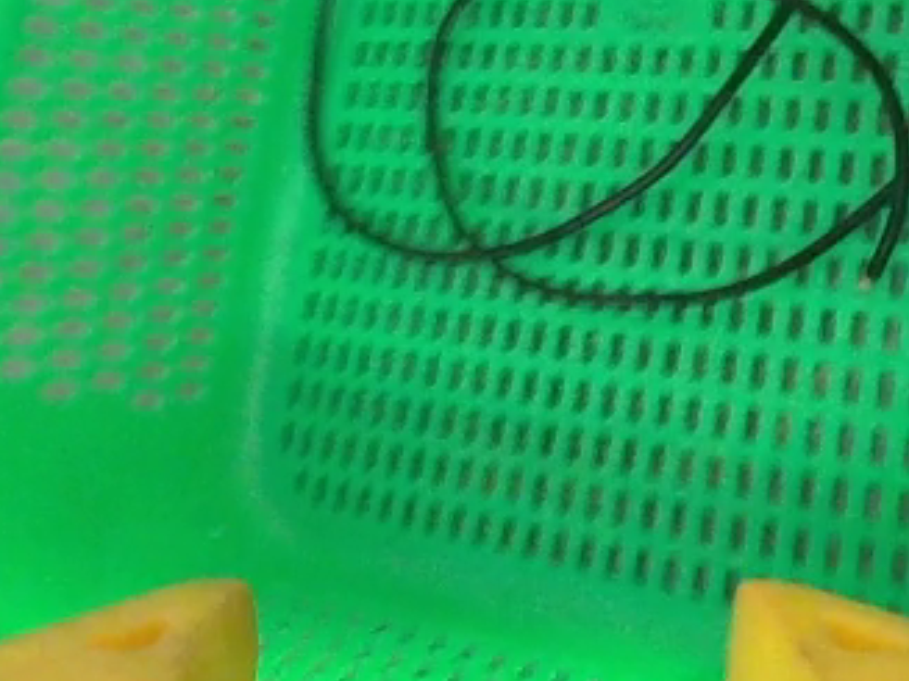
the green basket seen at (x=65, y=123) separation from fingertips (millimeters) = 192
